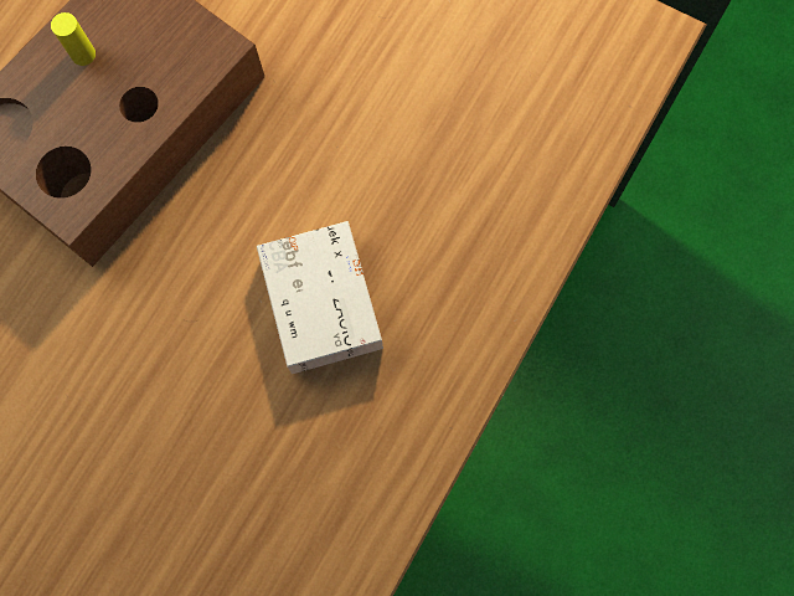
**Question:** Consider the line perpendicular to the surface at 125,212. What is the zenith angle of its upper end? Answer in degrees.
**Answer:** 90

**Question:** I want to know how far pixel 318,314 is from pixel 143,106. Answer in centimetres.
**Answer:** 22.3

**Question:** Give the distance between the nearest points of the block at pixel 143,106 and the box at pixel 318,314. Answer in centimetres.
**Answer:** 9.9

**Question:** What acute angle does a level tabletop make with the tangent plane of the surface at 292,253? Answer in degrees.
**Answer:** 0

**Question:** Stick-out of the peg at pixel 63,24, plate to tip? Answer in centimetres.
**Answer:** 4.4

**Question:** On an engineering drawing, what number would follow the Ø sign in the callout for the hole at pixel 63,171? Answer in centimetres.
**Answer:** 4.1

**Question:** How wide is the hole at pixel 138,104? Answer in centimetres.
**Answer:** 2.9

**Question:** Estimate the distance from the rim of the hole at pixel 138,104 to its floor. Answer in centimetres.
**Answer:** 4.5

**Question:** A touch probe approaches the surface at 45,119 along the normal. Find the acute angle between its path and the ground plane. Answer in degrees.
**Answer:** 90

